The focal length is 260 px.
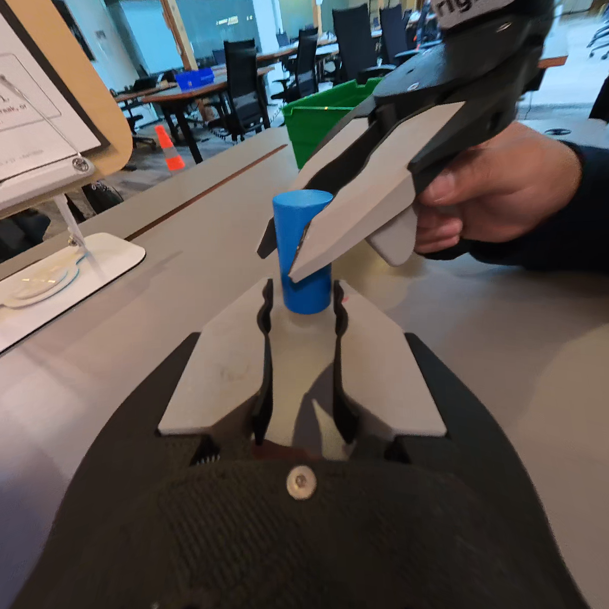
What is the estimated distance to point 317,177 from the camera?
0.463 feet

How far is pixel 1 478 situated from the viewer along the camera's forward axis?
178 millimetres

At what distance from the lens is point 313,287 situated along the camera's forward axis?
0.452 feet

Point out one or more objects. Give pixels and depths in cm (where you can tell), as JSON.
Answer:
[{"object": "blue cylinder block", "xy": [289, 231], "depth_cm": 12.0}, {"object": "grey table", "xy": [164, 329], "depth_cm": 25.4}, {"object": "green bin", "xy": [316, 132]}]

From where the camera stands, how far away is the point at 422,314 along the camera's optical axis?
220 mm

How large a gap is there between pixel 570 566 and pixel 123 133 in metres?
0.475

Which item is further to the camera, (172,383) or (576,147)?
(576,147)

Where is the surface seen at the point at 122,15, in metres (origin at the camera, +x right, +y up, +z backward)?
(-3.418, 5.430, -4.793)

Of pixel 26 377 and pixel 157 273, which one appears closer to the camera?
pixel 26 377

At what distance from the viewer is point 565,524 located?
12.3 cm

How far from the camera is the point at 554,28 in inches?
59.02

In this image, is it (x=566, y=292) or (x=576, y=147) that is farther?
(x=566, y=292)

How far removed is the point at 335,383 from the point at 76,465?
0.699 ft

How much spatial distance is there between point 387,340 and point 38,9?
16.04 inches

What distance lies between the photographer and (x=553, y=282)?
0.223m

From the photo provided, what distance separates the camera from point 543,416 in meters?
0.155

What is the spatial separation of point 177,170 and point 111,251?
162.2cm

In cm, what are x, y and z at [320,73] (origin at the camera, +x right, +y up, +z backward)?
(28.7, 406.7, -449.1)
